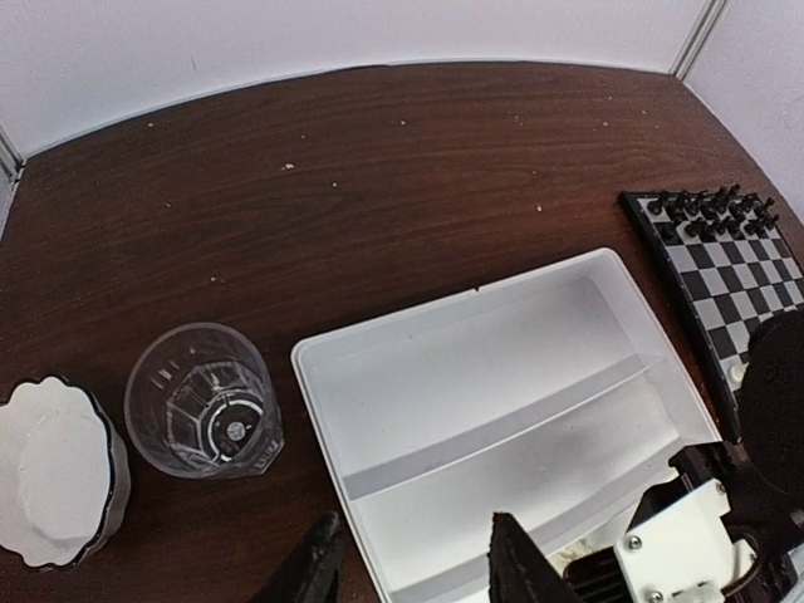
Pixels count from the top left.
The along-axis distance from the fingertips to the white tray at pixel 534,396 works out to 7.4 inches.
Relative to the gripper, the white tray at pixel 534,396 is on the right.
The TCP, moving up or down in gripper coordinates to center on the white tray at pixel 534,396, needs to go 3.7 inches down.
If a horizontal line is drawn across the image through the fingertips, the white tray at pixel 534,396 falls above it.
